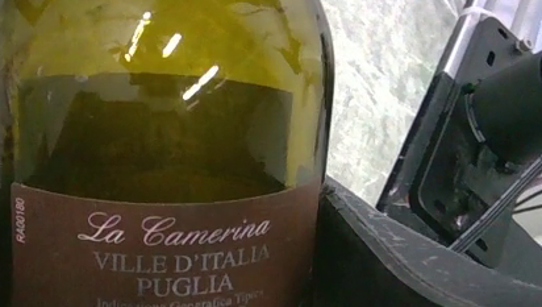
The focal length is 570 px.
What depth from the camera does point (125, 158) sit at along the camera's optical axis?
0.087 m

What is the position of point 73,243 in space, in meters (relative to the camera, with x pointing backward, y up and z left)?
(-0.089, -0.015, 0.032)

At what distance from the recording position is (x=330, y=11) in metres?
0.388

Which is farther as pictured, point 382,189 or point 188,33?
point 382,189

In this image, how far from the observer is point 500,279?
0.087m

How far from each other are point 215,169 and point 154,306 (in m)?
0.024

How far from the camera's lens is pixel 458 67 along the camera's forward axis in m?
0.431

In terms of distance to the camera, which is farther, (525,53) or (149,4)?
(525,53)

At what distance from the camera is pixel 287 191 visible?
0.103m

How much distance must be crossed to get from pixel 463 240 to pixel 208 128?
11.35 inches

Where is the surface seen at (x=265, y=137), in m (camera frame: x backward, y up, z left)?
(-0.097, 0.003, 0.001)

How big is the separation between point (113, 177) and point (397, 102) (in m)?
0.325

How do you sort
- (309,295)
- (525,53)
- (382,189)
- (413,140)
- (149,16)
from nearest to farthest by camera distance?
(149,16) → (309,295) → (382,189) → (413,140) → (525,53)

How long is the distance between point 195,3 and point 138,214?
3.5 centimetres

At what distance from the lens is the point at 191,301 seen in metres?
0.094

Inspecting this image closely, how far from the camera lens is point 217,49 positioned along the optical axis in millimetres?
91

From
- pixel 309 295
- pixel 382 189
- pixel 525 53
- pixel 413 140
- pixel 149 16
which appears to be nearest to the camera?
pixel 149 16

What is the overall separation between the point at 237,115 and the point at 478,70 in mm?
377

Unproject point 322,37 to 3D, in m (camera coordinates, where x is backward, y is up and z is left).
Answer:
(-0.113, 0.023, -0.010)

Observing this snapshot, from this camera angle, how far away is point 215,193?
0.092 m

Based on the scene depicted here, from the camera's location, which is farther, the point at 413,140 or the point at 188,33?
the point at 413,140

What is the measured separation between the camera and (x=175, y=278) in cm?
9.2
